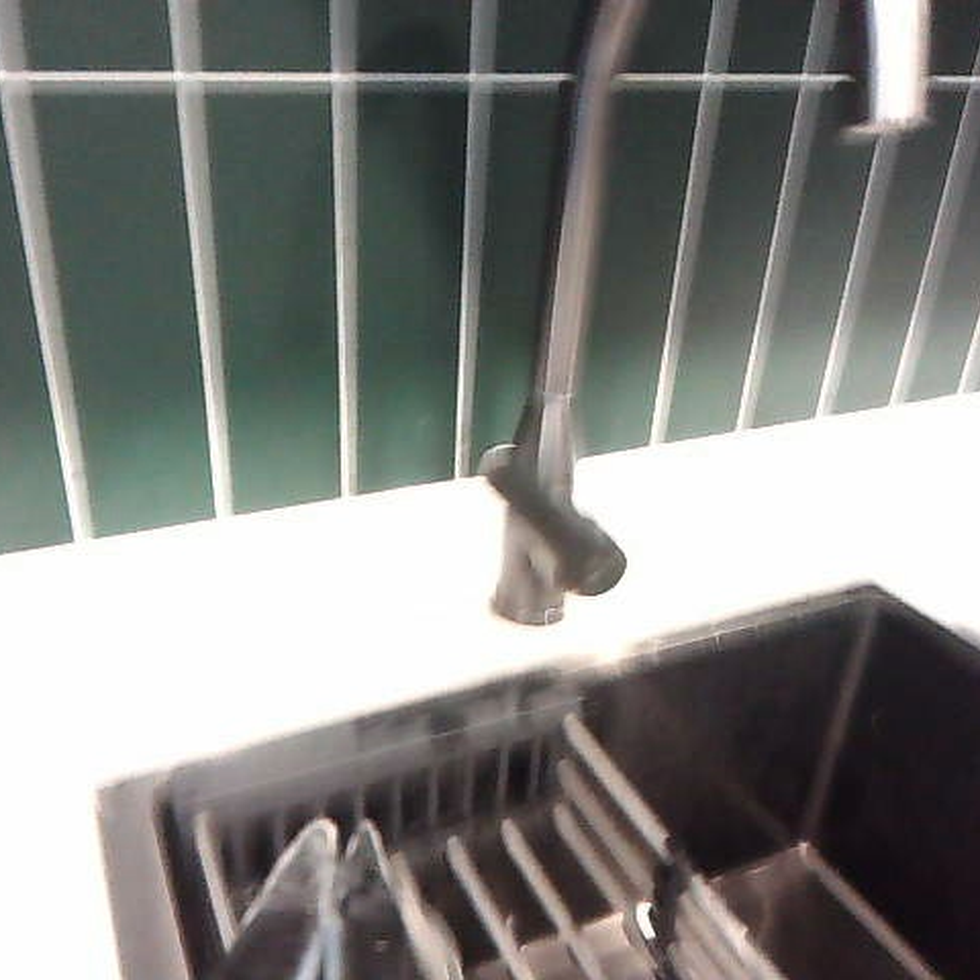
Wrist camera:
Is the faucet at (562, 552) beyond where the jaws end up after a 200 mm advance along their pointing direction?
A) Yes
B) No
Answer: A)
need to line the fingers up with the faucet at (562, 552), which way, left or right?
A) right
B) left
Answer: A)
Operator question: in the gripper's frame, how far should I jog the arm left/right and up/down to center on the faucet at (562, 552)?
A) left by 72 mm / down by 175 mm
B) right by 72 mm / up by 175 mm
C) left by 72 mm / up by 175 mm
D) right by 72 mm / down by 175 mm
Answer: D)
